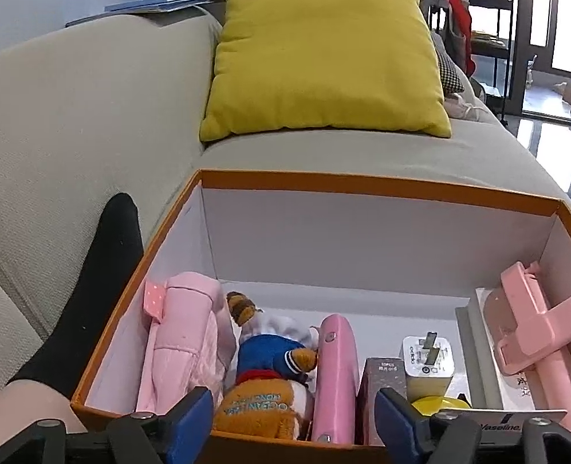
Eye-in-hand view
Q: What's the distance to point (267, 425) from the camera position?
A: Around 16.0 cm.
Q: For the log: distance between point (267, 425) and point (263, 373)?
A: Around 3.3 cm.
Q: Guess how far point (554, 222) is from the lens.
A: Around 27.4 cm.
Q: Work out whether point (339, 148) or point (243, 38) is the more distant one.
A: Point (243, 38).
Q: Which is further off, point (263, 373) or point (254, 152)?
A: Point (254, 152).
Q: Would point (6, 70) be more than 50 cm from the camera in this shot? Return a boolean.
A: False
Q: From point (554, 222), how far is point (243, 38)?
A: Around 70.3 cm.
